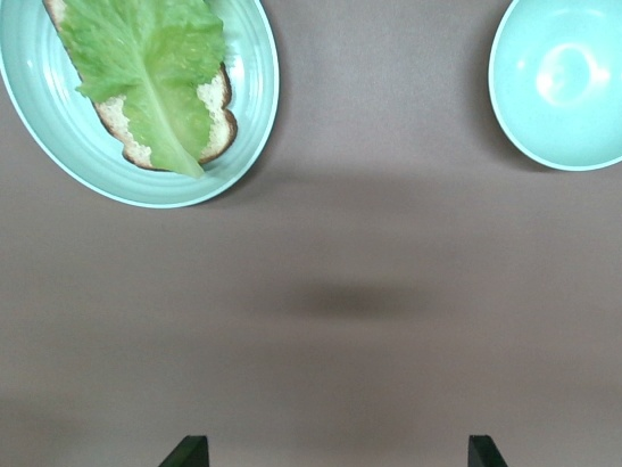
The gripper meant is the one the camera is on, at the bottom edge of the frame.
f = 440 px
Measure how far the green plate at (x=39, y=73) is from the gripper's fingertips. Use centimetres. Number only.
35.8
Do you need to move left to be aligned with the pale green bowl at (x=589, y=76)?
no
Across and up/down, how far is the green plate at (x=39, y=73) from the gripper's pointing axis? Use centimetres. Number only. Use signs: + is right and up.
-23.6, 20.0
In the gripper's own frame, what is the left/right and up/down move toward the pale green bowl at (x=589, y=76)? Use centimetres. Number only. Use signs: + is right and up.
17.8, 19.9
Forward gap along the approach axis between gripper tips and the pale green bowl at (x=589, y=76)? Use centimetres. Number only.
18.4
